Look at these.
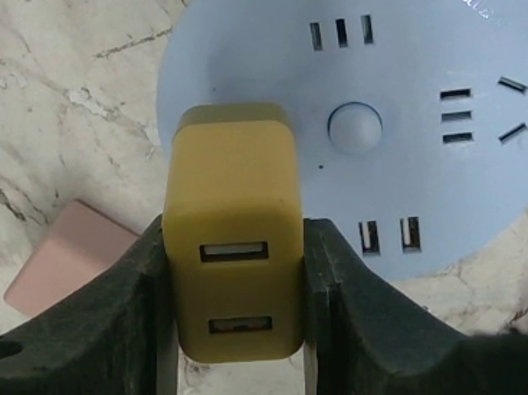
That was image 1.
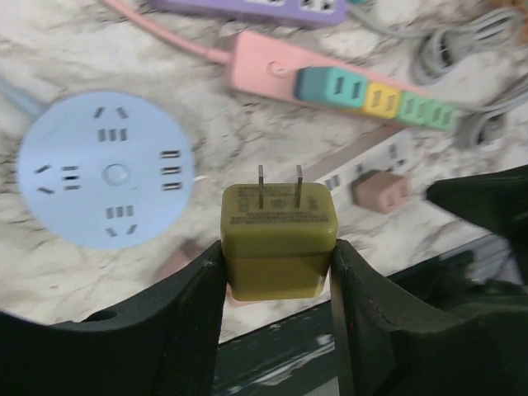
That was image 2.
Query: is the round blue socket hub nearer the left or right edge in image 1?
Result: right
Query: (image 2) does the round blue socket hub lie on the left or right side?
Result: left
